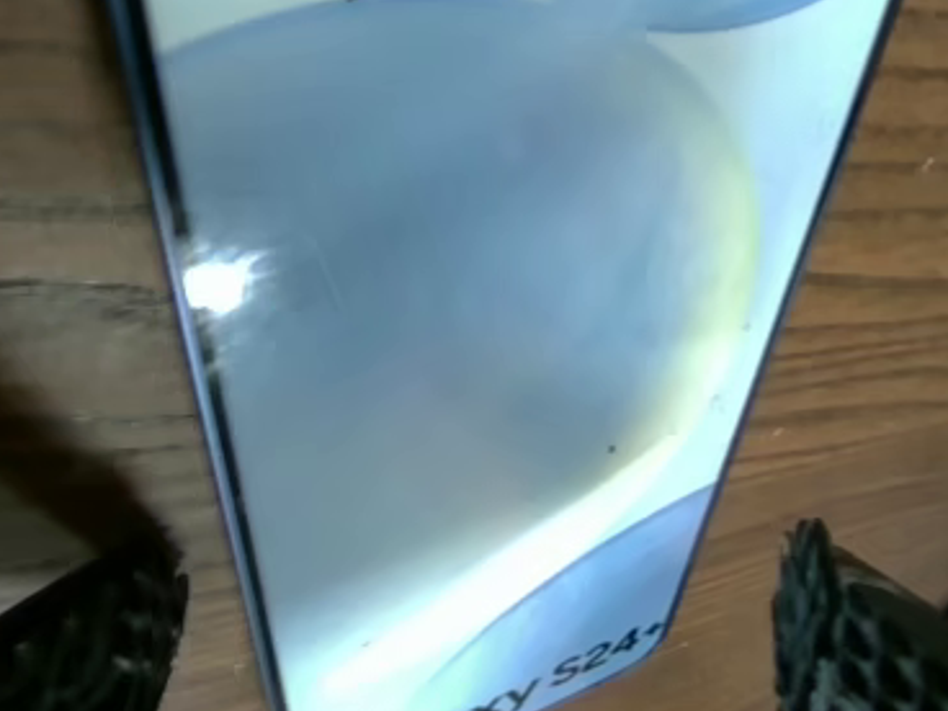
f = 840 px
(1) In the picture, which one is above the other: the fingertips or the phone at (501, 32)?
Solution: The phone at (501, 32).
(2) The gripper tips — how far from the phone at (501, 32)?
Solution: ~6.1 centimetres.
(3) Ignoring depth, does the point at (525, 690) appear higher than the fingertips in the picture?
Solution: No.
